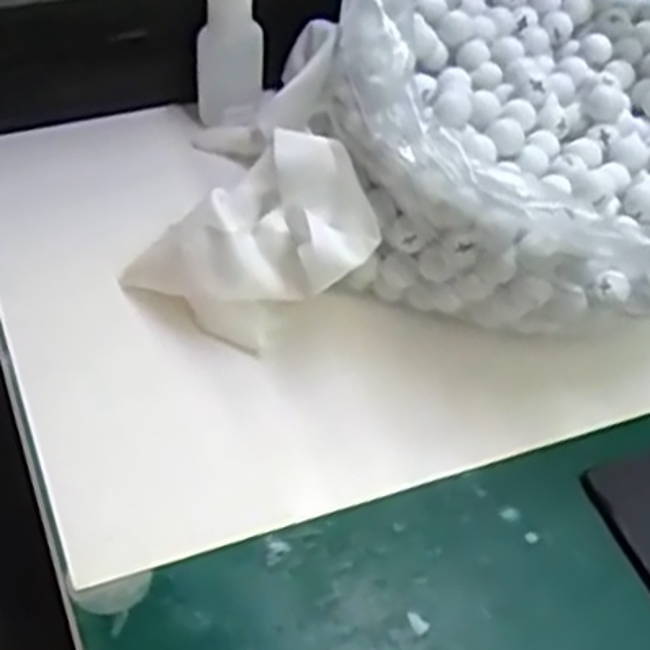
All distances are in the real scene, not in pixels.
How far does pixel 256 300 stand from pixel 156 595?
0.435 ft

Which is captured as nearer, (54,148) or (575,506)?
(575,506)

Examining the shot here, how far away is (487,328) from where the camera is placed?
459 millimetres

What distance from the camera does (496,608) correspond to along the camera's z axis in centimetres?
37.2

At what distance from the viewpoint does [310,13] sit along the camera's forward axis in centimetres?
54.8

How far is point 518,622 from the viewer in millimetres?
367

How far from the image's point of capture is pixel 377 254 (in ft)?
1.486

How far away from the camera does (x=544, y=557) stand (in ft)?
1.277

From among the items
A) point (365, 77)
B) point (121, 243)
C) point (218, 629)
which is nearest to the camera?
point (218, 629)

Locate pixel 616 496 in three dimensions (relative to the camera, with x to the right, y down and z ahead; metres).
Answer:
(0.114, 0.067, 0.405)

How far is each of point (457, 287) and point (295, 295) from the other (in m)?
0.068

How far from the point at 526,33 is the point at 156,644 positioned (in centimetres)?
34.5

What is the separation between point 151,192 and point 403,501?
22.1 centimetres

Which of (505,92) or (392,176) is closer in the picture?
(392,176)

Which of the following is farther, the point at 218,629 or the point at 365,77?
the point at 365,77

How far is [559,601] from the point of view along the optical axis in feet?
1.231

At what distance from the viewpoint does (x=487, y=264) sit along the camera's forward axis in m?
0.417

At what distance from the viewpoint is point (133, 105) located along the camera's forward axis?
1.809 feet

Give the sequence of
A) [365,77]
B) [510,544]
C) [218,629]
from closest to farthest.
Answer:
1. [218,629]
2. [510,544]
3. [365,77]

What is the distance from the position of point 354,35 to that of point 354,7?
0.029 meters

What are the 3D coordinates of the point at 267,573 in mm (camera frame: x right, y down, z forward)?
(-21, 89, 374)

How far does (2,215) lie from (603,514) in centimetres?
32.0

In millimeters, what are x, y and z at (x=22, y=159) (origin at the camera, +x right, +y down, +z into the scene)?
(-154, -84, 532)
